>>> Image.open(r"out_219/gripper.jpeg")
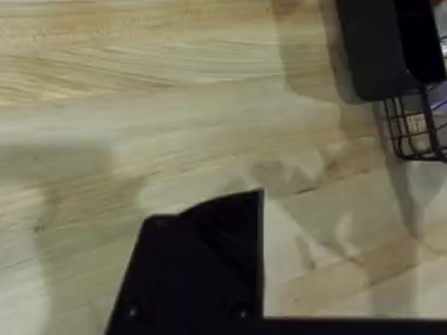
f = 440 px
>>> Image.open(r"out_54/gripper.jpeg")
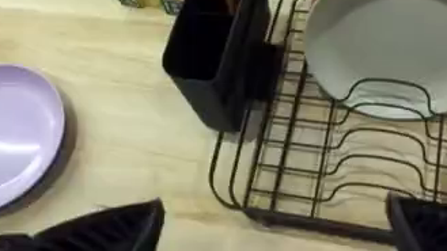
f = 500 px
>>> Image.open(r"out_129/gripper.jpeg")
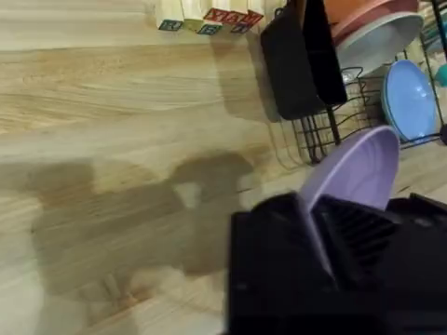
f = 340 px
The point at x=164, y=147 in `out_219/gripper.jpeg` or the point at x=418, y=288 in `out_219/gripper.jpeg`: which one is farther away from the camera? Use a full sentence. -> Comparing how far the point at x=164, y=147 in `out_219/gripper.jpeg` and the point at x=418, y=288 in `out_219/gripper.jpeg` are from the camera, the farther is the point at x=418, y=288 in `out_219/gripper.jpeg`.
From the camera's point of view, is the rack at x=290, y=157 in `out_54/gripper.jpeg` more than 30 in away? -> No
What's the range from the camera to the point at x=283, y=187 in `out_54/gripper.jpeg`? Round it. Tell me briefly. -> The depth of the point at x=283, y=187 in `out_54/gripper.jpeg` is 19 in.
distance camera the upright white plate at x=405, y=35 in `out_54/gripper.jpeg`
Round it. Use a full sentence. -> The distance between the camera and the upright white plate at x=405, y=35 in `out_54/gripper.jpeg` comes out to 18 in.
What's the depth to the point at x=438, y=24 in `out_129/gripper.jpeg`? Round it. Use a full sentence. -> The depth at the point at x=438, y=24 in `out_129/gripper.jpeg` is 28 in.
